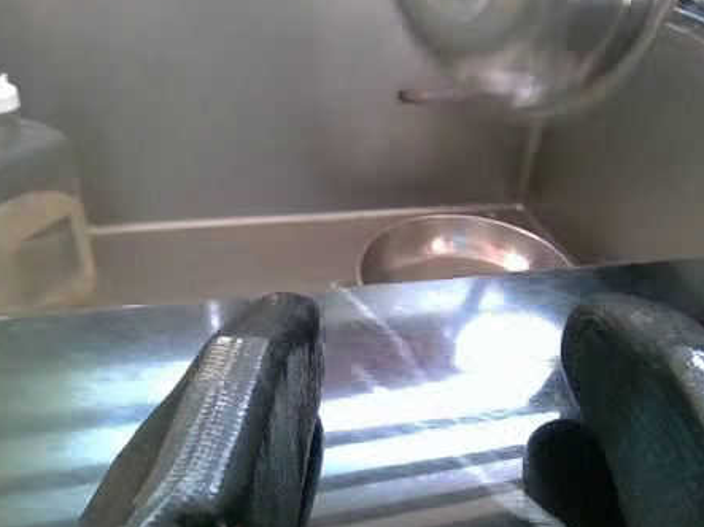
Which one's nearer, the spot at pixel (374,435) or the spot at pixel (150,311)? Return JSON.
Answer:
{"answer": "spot at pixel (374,435)"}
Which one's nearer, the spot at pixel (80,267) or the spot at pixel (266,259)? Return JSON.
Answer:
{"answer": "spot at pixel (80,267)"}
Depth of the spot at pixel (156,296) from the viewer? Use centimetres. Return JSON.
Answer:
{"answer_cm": 49.3}
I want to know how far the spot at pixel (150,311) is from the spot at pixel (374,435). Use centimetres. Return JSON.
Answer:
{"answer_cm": 5.2}
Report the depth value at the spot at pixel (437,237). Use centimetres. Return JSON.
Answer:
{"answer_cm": 55.1}
